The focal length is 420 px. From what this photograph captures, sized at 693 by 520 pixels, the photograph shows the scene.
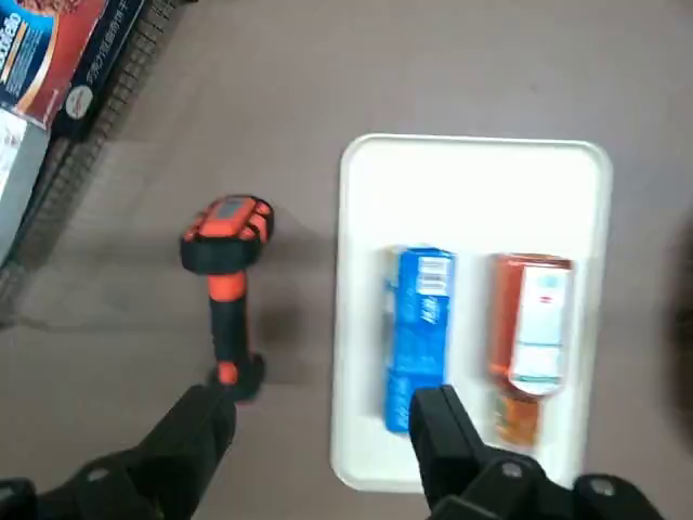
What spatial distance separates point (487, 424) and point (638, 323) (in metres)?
0.19

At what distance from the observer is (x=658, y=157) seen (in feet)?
1.35

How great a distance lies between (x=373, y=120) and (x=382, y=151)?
0.103ft

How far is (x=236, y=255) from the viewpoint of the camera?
1.102ft

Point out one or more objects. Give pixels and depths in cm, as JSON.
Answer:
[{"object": "scanner", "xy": [224, 282], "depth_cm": 34.5}]

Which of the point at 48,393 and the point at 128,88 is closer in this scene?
the point at 128,88

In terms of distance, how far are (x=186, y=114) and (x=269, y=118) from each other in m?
0.08

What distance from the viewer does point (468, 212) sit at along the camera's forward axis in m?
0.42

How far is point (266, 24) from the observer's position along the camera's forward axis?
0.41 metres

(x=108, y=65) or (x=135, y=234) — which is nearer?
(x=108, y=65)

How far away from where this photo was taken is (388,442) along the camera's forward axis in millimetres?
450

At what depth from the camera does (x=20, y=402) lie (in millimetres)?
459

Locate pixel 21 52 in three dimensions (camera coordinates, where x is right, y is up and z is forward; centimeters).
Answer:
(-28.5, 18.4, 36.1)

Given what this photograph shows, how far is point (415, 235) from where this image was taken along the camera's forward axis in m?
0.42

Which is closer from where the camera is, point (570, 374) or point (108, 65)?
point (108, 65)

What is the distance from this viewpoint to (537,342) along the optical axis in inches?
14.61

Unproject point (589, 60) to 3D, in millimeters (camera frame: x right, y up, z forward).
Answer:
(232, 198, 402)

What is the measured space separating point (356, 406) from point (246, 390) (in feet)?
0.40
